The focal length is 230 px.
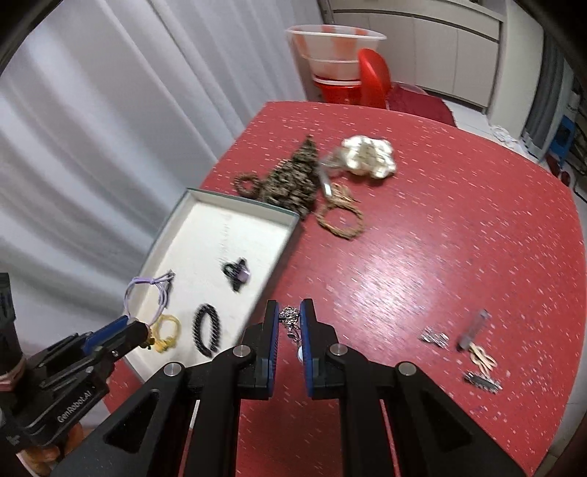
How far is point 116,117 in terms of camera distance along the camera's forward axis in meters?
0.32

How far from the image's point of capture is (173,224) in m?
0.34

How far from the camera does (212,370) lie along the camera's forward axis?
6.7 centimetres

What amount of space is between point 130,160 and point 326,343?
20.68 inches

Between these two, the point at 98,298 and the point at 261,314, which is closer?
the point at 261,314

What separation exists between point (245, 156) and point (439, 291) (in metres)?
0.37

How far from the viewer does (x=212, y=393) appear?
56mm

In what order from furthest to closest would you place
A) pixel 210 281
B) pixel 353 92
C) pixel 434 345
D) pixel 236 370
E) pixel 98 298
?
pixel 353 92, pixel 98 298, pixel 210 281, pixel 434 345, pixel 236 370

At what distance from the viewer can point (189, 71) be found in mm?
394

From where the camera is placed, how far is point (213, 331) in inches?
9.83

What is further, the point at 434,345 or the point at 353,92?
the point at 353,92

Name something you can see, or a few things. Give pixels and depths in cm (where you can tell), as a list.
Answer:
- purple tie (147, 290)
- red table (459, 228): 22.5 cm
- braided brown ring (341, 218)
- black beaded bracelet (207, 332)
- bucket (338, 55)
- tray (235, 217): 32.2 cm

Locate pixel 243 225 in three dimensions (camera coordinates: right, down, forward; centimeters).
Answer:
(-6.1, -3.4, 31.1)

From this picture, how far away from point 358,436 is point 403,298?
207mm

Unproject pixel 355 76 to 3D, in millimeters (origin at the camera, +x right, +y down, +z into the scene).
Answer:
(322, -820, 794)

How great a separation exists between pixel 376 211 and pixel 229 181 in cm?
24.4

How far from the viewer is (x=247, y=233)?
0.30 m

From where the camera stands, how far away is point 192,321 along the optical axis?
271 mm
